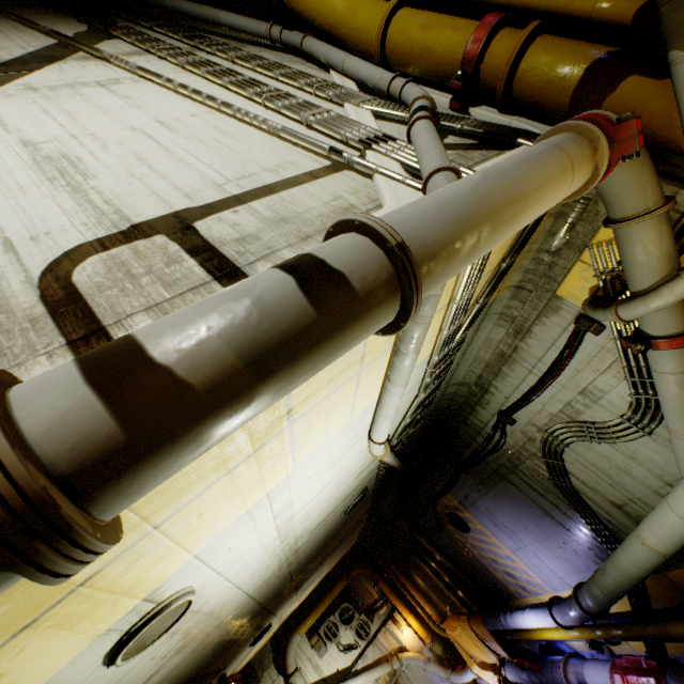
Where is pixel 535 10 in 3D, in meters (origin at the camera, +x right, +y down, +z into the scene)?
(2.34, -3.99, 4.12)

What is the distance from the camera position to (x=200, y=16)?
273 inches

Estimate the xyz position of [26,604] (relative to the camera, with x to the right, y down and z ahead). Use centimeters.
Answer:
(-174, 145, 189)

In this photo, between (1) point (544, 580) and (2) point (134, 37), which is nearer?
(2) point (134, 37)

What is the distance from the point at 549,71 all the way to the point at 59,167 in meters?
5.34

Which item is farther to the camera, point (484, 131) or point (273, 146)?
point (484, 131)

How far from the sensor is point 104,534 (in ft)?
3.18

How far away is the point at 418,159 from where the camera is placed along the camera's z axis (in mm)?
3078

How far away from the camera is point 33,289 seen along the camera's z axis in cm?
202

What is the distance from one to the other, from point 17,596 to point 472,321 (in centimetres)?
532

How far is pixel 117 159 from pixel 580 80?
16.6 ft

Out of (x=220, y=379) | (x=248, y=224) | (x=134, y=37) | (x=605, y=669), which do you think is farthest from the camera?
(x=605, y=669)

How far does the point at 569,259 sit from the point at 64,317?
6.03 metres

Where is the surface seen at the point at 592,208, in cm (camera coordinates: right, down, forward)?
(339, -180, 463)

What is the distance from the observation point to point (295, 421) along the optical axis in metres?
3.02

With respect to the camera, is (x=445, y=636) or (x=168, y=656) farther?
(x=445, y=636)

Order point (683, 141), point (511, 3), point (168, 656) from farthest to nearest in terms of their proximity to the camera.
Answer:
point (168, 656) > point (511, 3) > point (683, 141)

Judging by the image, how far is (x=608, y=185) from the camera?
363 cm

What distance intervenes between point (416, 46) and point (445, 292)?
3920 millimetres

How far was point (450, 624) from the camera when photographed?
13.8m

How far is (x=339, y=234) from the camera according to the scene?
5.58 ft

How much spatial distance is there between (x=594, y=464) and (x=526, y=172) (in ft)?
21.9

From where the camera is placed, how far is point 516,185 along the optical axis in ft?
7.04
